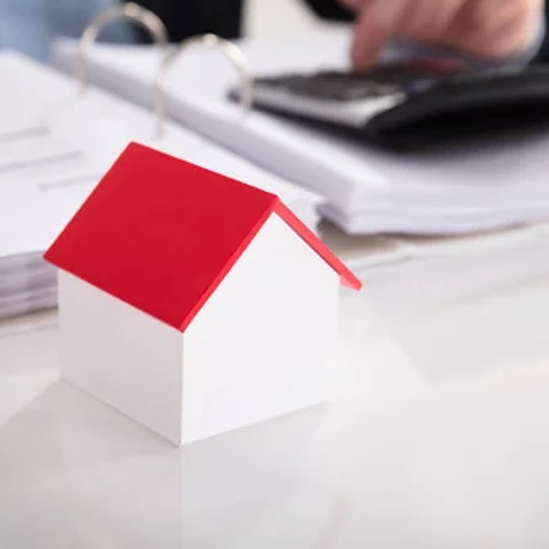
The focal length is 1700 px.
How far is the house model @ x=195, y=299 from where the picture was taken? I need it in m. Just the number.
0.531
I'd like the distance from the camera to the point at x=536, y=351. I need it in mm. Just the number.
601
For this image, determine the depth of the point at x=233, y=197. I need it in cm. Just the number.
54.5
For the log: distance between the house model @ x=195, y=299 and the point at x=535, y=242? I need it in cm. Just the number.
21.0
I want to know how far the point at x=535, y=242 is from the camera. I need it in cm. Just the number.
67.8
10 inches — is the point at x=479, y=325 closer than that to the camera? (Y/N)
N
